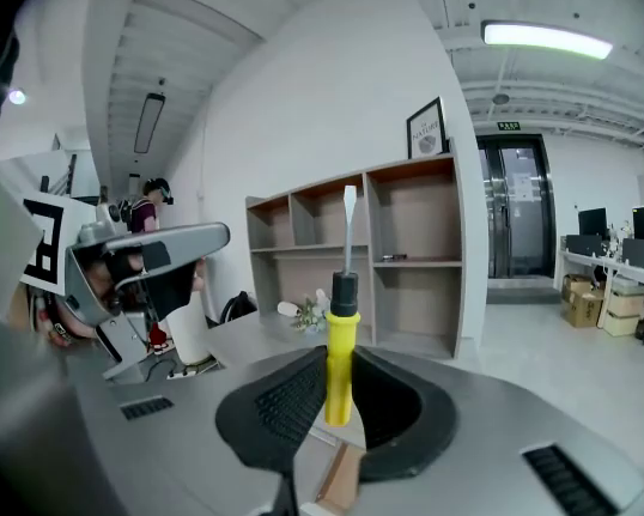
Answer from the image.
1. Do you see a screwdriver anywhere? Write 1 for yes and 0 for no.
1
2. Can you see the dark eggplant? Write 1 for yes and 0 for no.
0
